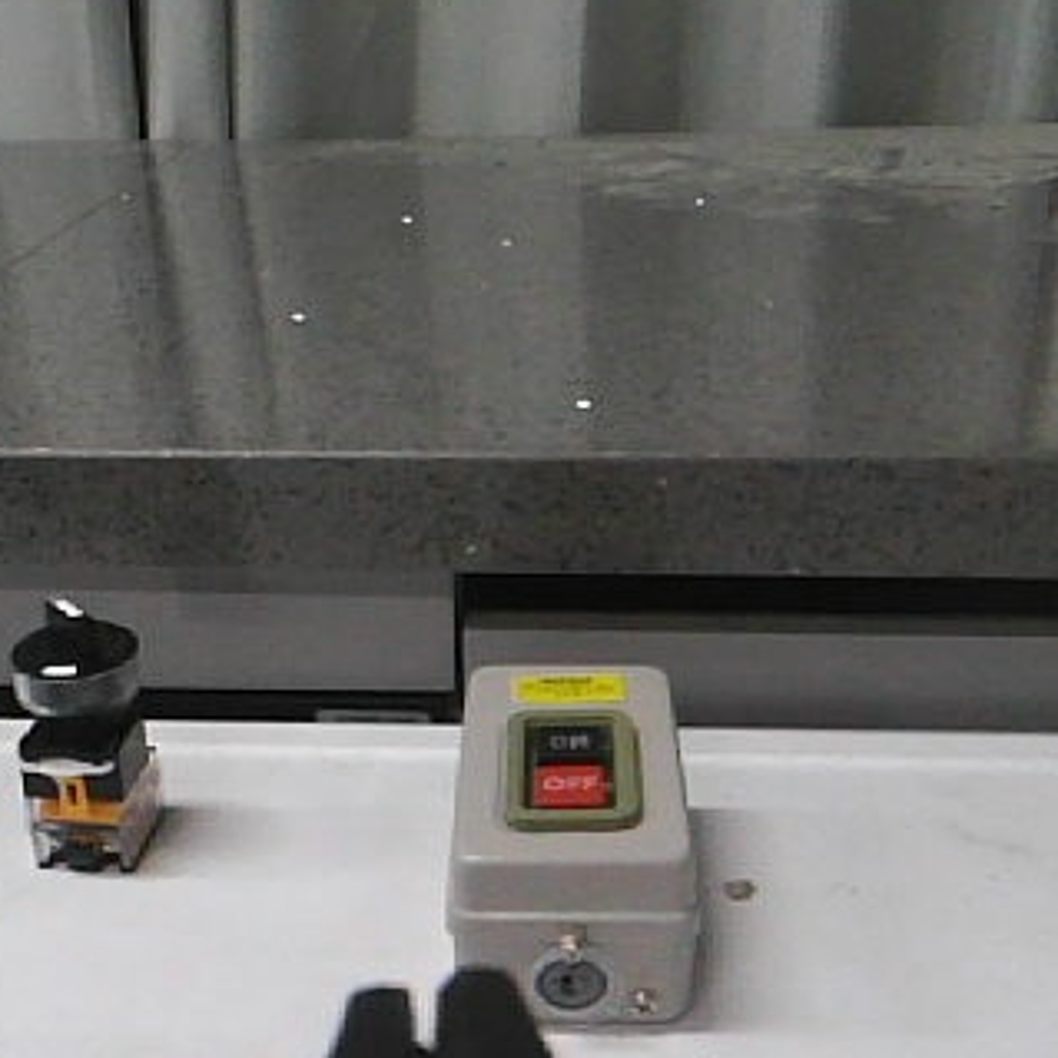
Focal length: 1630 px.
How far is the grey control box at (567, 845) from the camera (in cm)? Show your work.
Physical span ≈ 5.5 cm
Edge pixels: (452, 845), (691, 845)
Span in the image = 691 − 452 = 239 px
Depth = focal length × physical span ÷ span in the image = 1630 × 5.5 ÷ 239 = 37.5 cm
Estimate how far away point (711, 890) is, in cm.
44.6
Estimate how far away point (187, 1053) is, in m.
0.394
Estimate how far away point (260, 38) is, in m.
1.030
